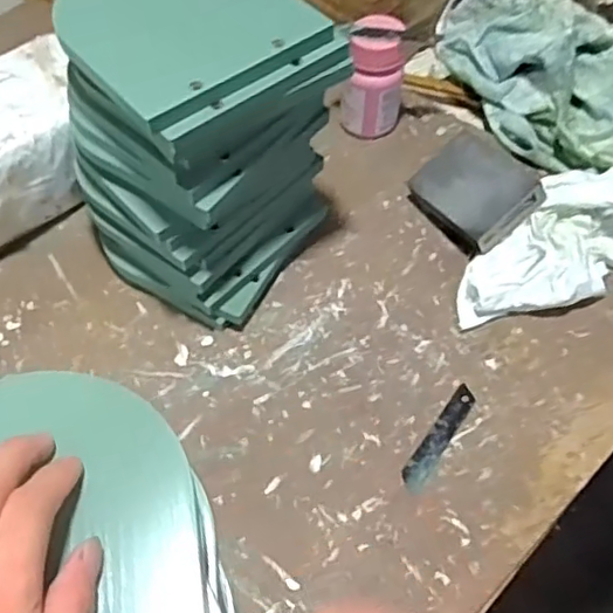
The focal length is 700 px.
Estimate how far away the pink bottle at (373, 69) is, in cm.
67.5
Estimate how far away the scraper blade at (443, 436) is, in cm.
53.3
